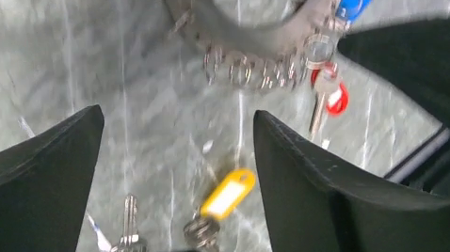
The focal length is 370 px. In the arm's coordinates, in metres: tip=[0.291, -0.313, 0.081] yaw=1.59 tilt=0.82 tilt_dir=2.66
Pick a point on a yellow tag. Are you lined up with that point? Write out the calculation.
Yellow tag: at (234, 187)
Going straight down, the gripper lands at: (126, 82)
Offset right in the image ≈ 0.068 m
Offset up in the image ≈ -0.075 m
Image right, in the arm's axes = (cos(yaw), sin(yaw)) = (cos(1.59), sin(1.59)) = (-0.019, 1.000)
Image up, in the arm's axes = (-sin(yaw), cos(yaw)) = (-1.000, -0.019)
Move = offset right · image right + offset up · image up = 0.068 · (-0.019, 1.000) + (-0.075) · (-1.000, -0.019) = (0.074, 0.069) m
New position = tip + move = (0.291, -0.313) + (0.074, 0.069) = (0.365, -0.244) m
Distance to move = √(0.074² + 0.069²) = 0.101 m
Lined up (within 0.02 m)? 0.101 ≥ 0.02, so no
